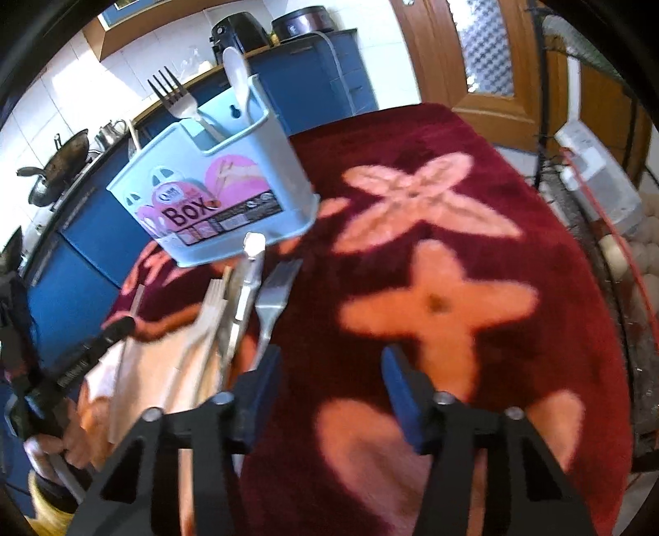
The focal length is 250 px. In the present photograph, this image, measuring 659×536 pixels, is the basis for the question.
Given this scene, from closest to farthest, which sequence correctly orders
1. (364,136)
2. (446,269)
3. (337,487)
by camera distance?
(337,487)
(446,269)
(364,136)

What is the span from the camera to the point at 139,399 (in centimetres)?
16.5

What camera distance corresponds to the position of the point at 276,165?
0.176m

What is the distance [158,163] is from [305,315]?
0.567 ft

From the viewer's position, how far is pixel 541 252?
120 mm

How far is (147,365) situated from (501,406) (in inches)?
10.72

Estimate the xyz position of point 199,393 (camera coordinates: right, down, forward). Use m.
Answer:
(-0.091, 0.075, 0.148)

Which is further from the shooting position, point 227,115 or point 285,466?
point 227,115

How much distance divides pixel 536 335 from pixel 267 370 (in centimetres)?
13.1

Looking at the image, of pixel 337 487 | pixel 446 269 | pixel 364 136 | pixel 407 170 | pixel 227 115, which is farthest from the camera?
pixel 364 136

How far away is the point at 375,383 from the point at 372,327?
0.101 ft

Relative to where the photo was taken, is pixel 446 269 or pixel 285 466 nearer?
pixel 285 466

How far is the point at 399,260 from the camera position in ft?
0.519

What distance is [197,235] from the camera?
0.223 metres

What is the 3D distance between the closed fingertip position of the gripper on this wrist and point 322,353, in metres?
0.010

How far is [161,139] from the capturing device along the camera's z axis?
0.136 meters

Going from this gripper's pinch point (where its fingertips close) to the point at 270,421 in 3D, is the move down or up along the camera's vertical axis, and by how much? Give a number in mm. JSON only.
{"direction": "down", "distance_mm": 39}

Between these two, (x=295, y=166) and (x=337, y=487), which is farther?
(x=295, y=166)

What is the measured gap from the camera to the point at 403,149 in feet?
0.823

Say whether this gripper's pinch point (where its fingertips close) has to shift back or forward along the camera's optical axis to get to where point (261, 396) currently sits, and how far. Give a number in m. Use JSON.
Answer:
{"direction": "back", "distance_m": 0.050}

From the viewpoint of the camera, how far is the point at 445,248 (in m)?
0.152

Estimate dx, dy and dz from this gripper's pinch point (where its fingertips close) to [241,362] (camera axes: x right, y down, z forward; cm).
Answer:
(-5.9, 1.3, 2.4)

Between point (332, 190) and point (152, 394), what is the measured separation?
0.850 feet

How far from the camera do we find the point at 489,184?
17.6cm

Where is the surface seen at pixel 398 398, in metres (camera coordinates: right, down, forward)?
(0.026, 0.042, 0.086)

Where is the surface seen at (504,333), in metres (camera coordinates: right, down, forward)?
(0.088, 0.024, 0.104)

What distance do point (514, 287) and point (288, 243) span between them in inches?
7.07
